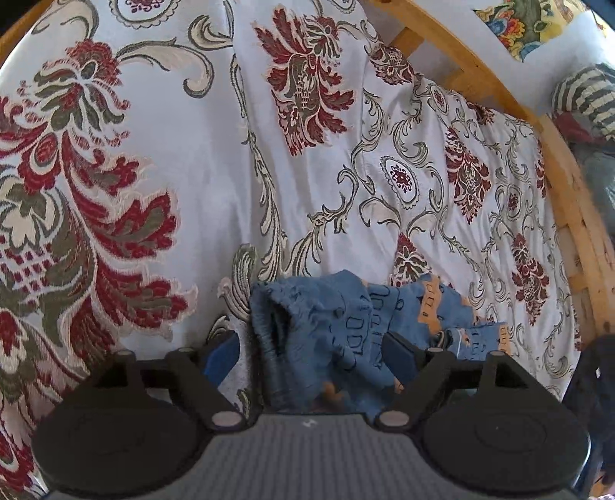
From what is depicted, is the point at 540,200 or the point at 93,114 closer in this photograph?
the point at 93,114

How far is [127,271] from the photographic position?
3.98 inches

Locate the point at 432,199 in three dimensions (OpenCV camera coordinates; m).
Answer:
(0.179, -0.097, 0.385)

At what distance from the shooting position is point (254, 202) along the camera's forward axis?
177mm

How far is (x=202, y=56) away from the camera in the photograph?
14.4 cm

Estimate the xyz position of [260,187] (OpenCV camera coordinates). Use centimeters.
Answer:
(-3.4, -5.3, 18.6)

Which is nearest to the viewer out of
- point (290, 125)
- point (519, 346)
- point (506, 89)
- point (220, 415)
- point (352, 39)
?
point (220, 415)

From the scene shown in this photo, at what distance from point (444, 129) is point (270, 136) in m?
0.404

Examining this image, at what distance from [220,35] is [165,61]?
0.166ft

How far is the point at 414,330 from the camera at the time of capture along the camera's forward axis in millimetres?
305

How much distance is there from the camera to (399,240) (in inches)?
14.00

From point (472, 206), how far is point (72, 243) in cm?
55.4

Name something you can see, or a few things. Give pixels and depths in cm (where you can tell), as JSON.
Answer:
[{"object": "floral bedspread", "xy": [184, 184], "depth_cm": 13.1}, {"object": "small blue pants", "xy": [326, 327]}]

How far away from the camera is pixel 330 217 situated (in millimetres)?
290

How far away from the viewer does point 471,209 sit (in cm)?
46.1

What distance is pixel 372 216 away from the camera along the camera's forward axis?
1.080 ft

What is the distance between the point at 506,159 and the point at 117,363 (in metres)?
0.747

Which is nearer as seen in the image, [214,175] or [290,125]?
[214,175]
